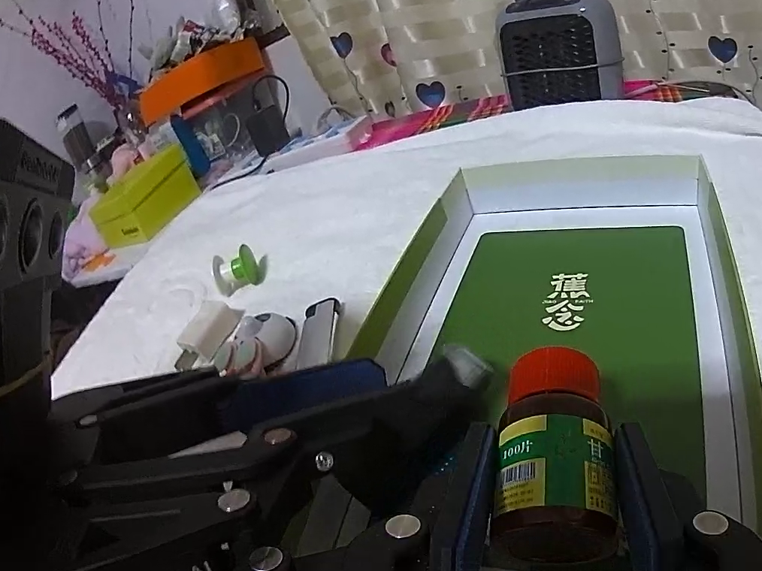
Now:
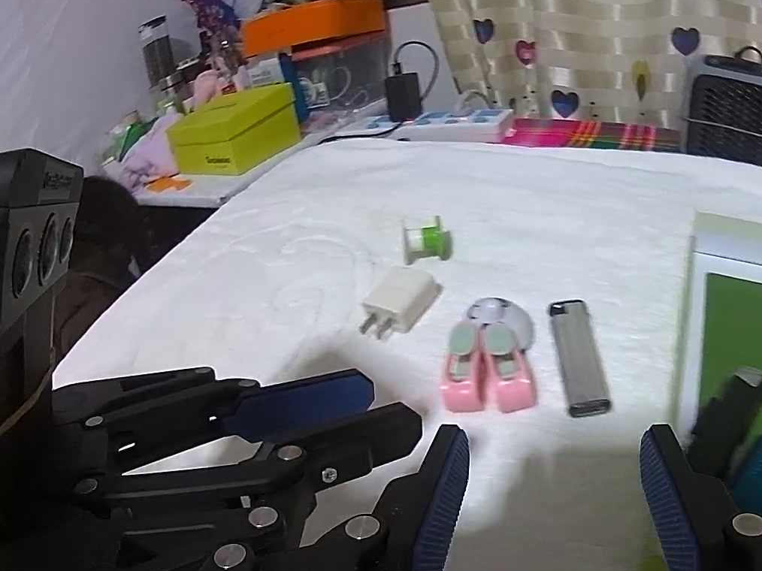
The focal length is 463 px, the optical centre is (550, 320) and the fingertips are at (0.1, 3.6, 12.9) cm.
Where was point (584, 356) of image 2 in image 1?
[317, 357]
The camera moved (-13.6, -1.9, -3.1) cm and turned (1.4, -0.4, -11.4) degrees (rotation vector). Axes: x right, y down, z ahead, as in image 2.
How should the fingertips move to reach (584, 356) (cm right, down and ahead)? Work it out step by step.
Same point in image 1: (317, 357)
Lens distortion: too large to triangulate
Depth: about 24.3 cm
Right of the camera = (x - centre x) * depth / focal length = (584 - 550) * 24.3 / 463 = 1.8 cm
Down from the camera = (y - centre y) * depth / focal length = (356 - 320) * 24.3 / 463 = 1.9 cm
From the fingertips = (right, down, depth) - fingertips = (1.8, 1.9, 24.3) - (0.1, 3.6, 12.9) = (1.7, -1.7, 11.4) cm
Between the fingers? no
